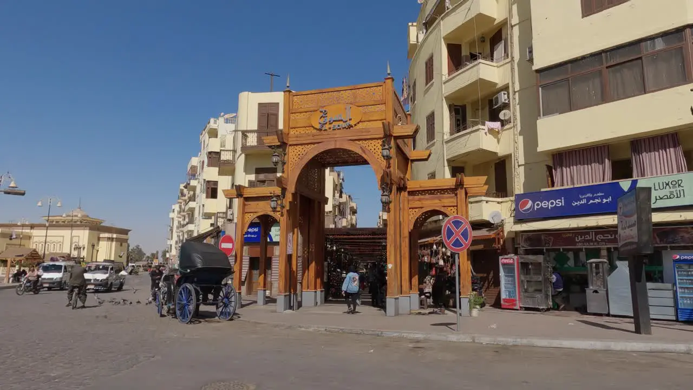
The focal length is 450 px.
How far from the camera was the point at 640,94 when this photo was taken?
14.5 m

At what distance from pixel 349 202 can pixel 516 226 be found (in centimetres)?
6132

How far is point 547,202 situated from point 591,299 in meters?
3.70

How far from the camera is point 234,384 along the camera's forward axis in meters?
5.74

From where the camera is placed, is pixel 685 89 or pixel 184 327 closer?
pixel 184 327

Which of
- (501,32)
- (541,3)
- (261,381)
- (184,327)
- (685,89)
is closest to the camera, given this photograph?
(261,381)

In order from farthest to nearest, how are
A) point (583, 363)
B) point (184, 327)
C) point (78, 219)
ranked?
point (78, 219) → point (184, 327) → point (583, 363)

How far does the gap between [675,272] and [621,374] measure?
8.13 metres

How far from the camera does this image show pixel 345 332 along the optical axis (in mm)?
10883

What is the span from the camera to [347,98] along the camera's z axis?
49.2 ft

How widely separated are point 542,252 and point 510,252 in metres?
1.29

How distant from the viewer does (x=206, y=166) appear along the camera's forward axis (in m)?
40.9

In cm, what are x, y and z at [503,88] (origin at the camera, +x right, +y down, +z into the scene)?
(716, -484, 2048)

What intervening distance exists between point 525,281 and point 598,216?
11.0 feet

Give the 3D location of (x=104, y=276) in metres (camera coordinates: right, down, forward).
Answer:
(-14.51, 4.88, 26.95)

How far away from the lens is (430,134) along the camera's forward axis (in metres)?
24.1

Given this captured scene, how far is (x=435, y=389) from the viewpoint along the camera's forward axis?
220 inches

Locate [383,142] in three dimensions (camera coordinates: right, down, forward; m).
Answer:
(1.15, -1.65, 14.11)

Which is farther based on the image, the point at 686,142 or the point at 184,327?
the point at 686,142

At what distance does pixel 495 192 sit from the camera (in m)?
20.5

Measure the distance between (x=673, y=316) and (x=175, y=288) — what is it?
1414 centimetres

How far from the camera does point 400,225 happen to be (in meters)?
14.6

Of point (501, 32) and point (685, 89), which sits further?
point (501, 32)
